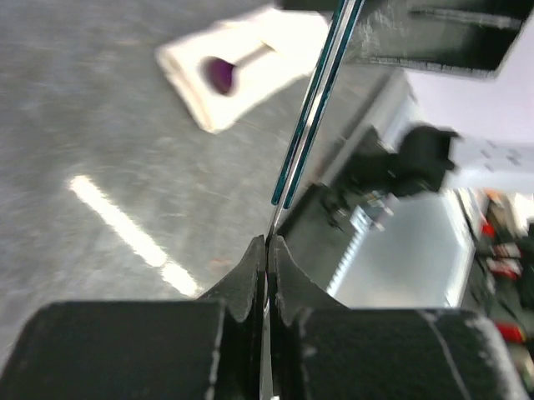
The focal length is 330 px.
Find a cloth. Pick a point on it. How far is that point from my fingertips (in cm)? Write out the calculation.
Where the fingertips would meet: pixel (268, 242), depth ~ 14.9 cm
Cloth: pixel (295, 35), depth ~ 41.5 cm
Forward = object depth - fingertip depth = 41.5 - 14.9 = 26.6 cm
Right of the fingertips ~ 3.2 cm
Down from the fingertips ~ -23.0 cm
Straight-line distance = sqrt(forward**2 + right**2 + down**2) = sqrt(26.6**2 + 3.2**2 + (-23.0)**2) = 35.3 cm
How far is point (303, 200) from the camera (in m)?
0.452
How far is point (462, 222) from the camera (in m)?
0.908
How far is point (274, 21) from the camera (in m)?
0.393
